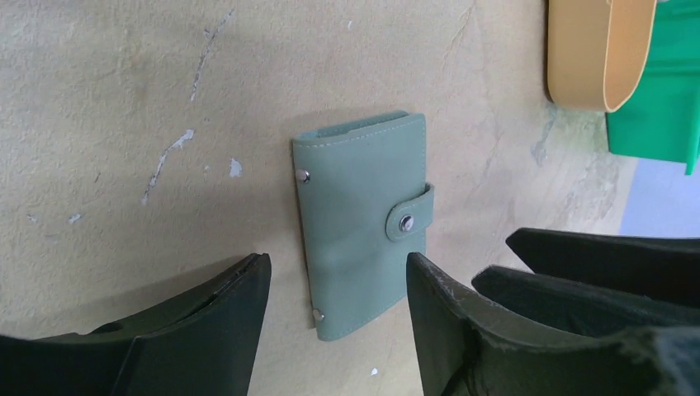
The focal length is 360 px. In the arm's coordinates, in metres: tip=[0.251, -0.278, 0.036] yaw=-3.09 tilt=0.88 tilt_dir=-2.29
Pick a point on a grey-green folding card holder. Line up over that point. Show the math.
Grey-green folding card holder: at (366, 193)
Where the gripper would land: (316, 251)
Gap right in the picture: about 0.024 m
Gap up in the picture: about 0.024 m
Picture right, in the arm's axes = (cos(yaw), sin(yaw)) = (cos(-3.09), sin(-3.09)) = (-0.999, -0.052)
Picture up, in the arm's axes = (-sin(yaw), cos(yaw)) = (0.052, -0.999)
Move = gap right * picture right + gap up * picture up = 0.024 * (-0.999, -0.052) + 0.024 * (0.052, -0.999) = (-0.023, -0.025) m
New position = tip + move = (0.251, -0.278) + (-0.023, -0.025) = (0.228, -0.303) m
Distance to move = sqrt((-0.023)^2 + (-0.025)^2) = 0.034 m
Lined up already (within 0.02 m)? 0.034 >= 0.02, so no
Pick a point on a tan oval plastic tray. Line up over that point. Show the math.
Tan oval plastic tray: at (598, 33)
Where the gripper would land: (316, 251)
Gap right in the picture: about 0.206 m
Gap up in the picture: about 0.116 m
Picture right, in the arm's axes = (cos(yaw), sin(yaw)) = (cos(-3.09), sin(-3.09)) = (-0.999, -0.052)
Picture up, in the arm's axes = (-sin(yaw), cos(yaw)) = (0.052, -0.999)
Move = gap right * picture right + gap up * picture up = 0.206 * (-0.999, -0.052) + 0.116 * (0.052, -0.999) = (-0.200, -0.127) m
New position = tip + move = (0.251, -0.278) + (-0.200, -0.127) = (0.051, -0.405) m
Distance to move = sqrt((-0.200)^2 + (-0.127)^2) = 0.237 m
Lined up already (within 0.02 m)? 0.237 >= 0.02, so no
